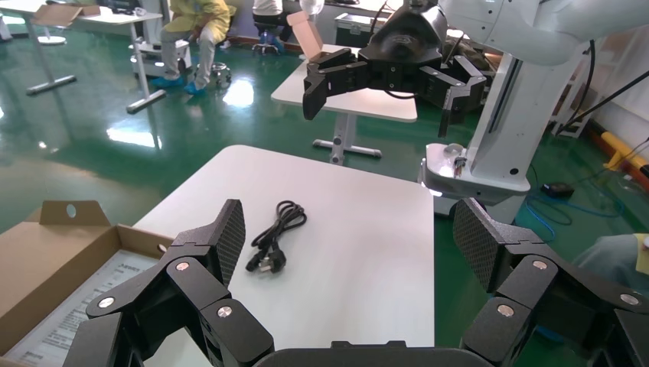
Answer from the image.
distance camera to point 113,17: 9 ft
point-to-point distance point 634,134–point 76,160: 16 ft
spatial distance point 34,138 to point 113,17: 4 ft
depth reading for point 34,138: 8 ft
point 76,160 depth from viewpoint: 8 ft
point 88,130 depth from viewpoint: 9 ft
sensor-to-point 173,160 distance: 8 ft
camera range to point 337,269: 2 ft
